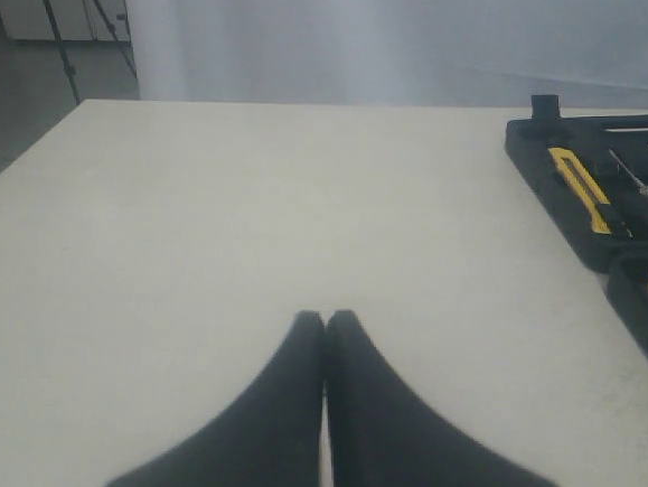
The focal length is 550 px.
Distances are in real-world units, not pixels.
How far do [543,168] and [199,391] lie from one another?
0.339 meters

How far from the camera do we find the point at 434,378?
329 mm

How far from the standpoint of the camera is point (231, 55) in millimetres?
876

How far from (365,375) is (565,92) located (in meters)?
0.902

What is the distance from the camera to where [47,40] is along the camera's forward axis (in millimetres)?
3430

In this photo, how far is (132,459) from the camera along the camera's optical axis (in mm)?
297

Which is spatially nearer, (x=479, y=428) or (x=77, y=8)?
(x=479, y=428)

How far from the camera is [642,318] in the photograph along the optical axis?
333 mm

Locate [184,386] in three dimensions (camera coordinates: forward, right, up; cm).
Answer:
(33.2, -8.2, -8.4)

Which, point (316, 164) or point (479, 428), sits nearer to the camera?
point (479, 428)

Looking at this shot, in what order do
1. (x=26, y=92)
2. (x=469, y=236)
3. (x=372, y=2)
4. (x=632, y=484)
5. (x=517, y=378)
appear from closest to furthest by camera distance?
(x=632, y=484), (x=517, y=378), (x=469, y=236), (x=372, y=2), (x=26, y=92)

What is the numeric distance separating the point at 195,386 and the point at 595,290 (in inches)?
10.69

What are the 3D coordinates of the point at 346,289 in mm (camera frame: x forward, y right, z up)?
(395, 16, -33)

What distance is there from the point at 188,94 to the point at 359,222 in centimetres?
56.4

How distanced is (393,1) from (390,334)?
0.622m

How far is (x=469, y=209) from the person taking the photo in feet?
1.550

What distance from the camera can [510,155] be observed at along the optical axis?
539 millimetres

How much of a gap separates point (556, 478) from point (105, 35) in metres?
3.553

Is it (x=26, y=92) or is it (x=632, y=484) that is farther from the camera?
(x=26, y=92)

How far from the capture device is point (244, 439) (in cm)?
7.2

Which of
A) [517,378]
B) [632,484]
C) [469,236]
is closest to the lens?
[632,484]

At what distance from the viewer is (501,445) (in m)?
0.293

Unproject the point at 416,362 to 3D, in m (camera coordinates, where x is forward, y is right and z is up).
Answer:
(0.339, 0.056, -0.072)
